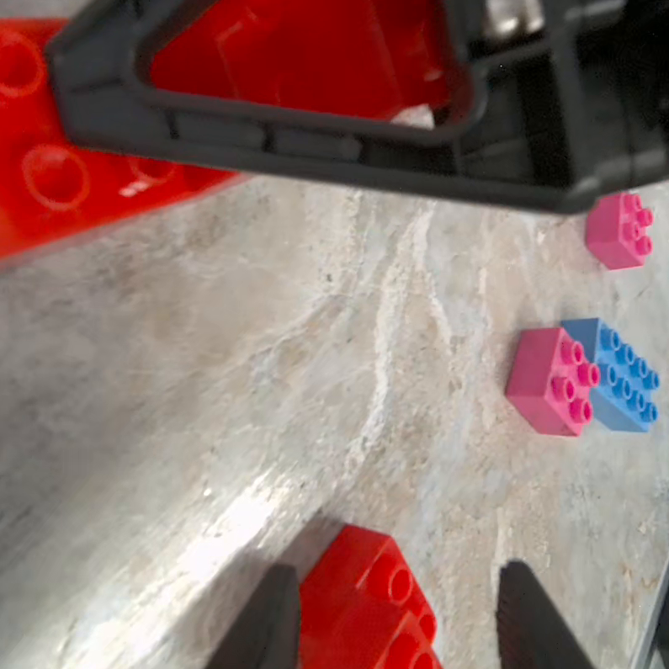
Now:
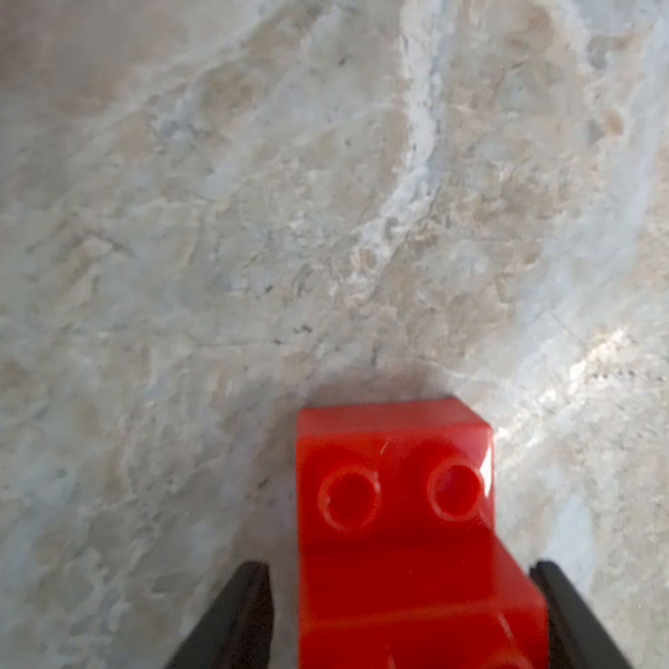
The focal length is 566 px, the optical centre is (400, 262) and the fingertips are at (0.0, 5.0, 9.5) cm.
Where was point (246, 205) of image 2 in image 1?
[295, 429]
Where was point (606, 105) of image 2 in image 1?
[456, 373]
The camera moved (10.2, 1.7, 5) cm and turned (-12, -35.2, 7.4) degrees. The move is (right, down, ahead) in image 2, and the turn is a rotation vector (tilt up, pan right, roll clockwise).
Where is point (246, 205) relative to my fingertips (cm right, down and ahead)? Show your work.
Same point in image 1: (295, 429)
Lens distortion: small
With the camera's turn undone = (295, 429) rotated by (12, 35.2, -7.4) degrees = (674, 300)
Disparity in x = 674 - 246 = 428 px
Pixels from centre = 674 - 400 = 274 px
Depth = (focal length · move right - pixels from centre · move ahead) / disparity = (566 · 10.2 - 274 · 5) / 428 = (5773.2 - 1370) / 428 = 4403.2 / 428 = 10.3 cm
Right of the camera = (x - centre x) · depth / focal length = (246 - 400) · 10.3 / 566 = -2.8 cm
Down from the camera = (y - centre y) · depth / focal length = (205 - 262) · 10.3 / 566 = -1.0 cm
From the fingertips = (right, down, depth) - fingertips = (-2.8, -1.0, 10.3) - (0.0, 5.0, 9.5) = (-2.8, -6.0, 0.8) cm
Between the fingers? no
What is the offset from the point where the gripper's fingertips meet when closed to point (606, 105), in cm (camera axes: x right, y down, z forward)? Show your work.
Same point in image 1: (456, 373)
Lens distortion: small
With the camera's turn undone = (456, 373) rotated by (12, 35.2, -7.4) degrees = (895, 227)
Disparity in x = 895 - 606 = 289 px
Pixels from centre = 895 - 400 = 495 px
Depth = (focal length · move right - pixels from centre · move ahead) / disparity = (566 · 10.2 - 495 · 5) / 289 = (5773.2 - 2475) / 289 = 3298.2 / 289 = 11.4 cm
Right of the camera ≈ 4.1 cm
Down from the camera ≈ -3.0 cm
From the fingertips = (right, down, depth) - fingertips = (4.1, -3.0, 11.4) - (0.0, 5.0, 9.5) = (4.1, -8.0, 1.9) cm
Between the fingers? no
